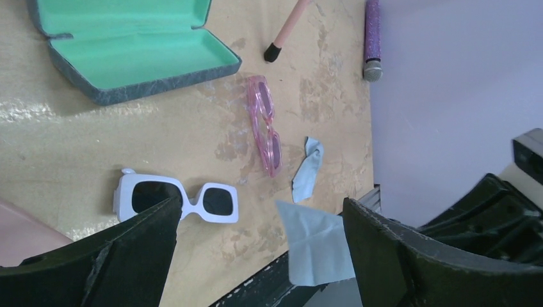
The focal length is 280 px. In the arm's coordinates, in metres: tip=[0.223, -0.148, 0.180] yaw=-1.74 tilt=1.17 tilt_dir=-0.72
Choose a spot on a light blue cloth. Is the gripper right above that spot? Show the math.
Light blue cloth: at (304, 179)
Going straight down, the gripper lands at: (130, 188)
Offset right in the image ≈ 0.321 m
Offset up in the image ≈ 0.004 m
Image right, in the arm's axes = (cos(yaw), sin(yaw)) = (cos(-1.74), sin(-1.74)) = (-0.168, -0.986)
Image up, in the arm's axes = (-sin(yaw), cos(yaw)) = (0.986, -0.168)
Move = offset right × image right + offset up × image up = 0.321 × (-0.168, -0.986) + 0.004 × (0.986, -0.168) = (-0.050, -0.317) m
Goal = tip + move = (0.223, -0.148) + (-0.050, -0.317) = (0.173, -0.465) m
Distance to move = √((-0.050)² + (-0.317)²) = 0.321 m
Lined up (within 0.02 m)? 0.321 ≥ 0.02, so no
